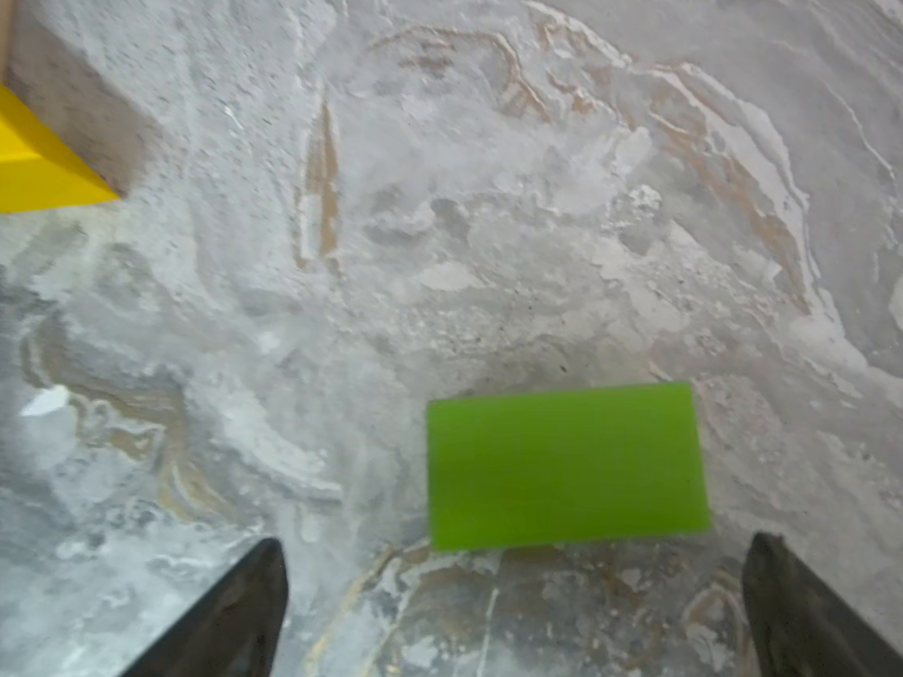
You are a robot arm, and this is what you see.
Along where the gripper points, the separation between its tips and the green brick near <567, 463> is 0.023 meters.
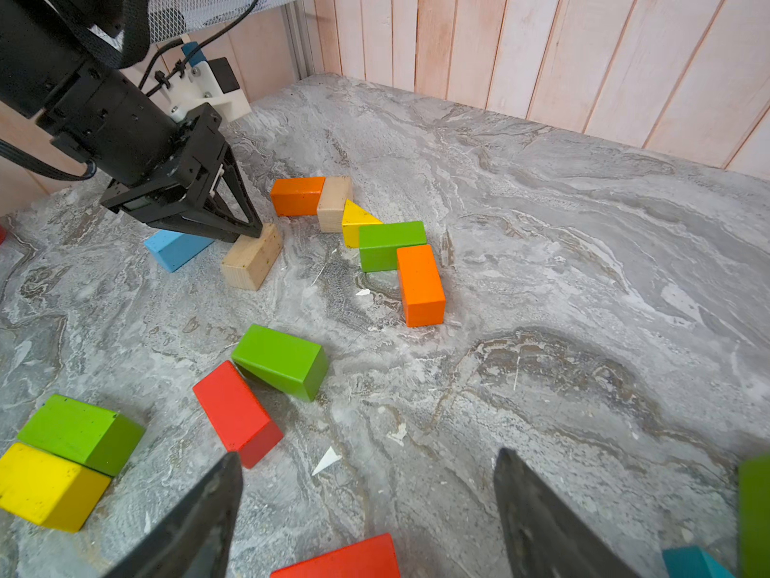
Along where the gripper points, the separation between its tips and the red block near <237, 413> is 0.084 meters.
